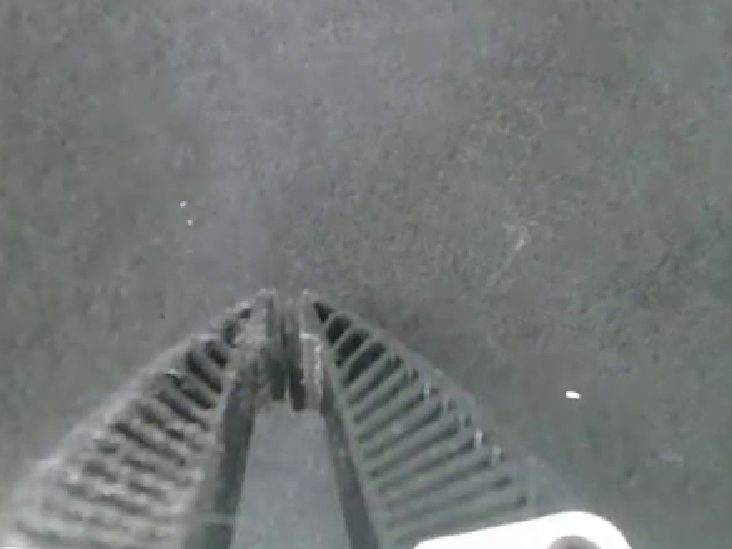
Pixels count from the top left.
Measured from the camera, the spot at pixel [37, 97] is 4.9 in away.
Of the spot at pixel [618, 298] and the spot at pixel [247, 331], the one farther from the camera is the spot at pixel [618, 298].
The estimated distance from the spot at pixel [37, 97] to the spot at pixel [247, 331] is 2.1 in.
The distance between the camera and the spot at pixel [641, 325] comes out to 5.5 in.
